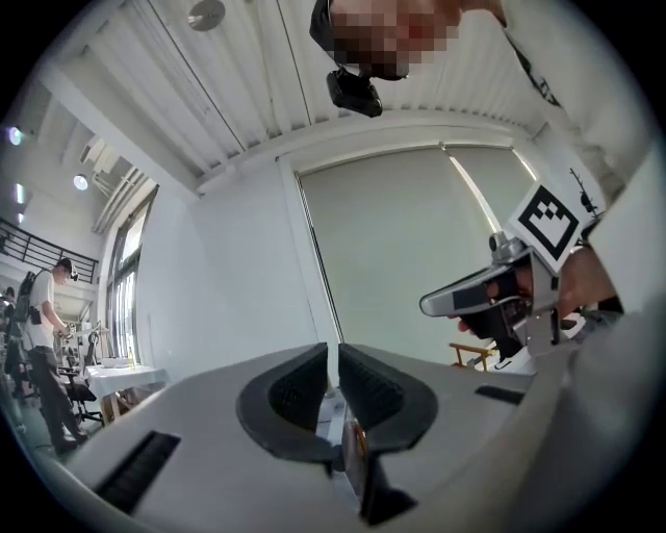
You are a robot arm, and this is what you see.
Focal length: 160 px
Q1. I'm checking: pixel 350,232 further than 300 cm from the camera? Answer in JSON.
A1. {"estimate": false}

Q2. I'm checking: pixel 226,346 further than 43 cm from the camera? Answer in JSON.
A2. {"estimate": true}

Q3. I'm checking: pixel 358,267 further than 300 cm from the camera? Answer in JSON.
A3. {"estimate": false}

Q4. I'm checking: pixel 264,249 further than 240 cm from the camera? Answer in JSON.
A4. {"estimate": false}

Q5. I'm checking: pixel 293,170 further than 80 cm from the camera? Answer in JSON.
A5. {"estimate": true}

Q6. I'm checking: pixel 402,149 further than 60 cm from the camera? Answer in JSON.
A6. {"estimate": true}

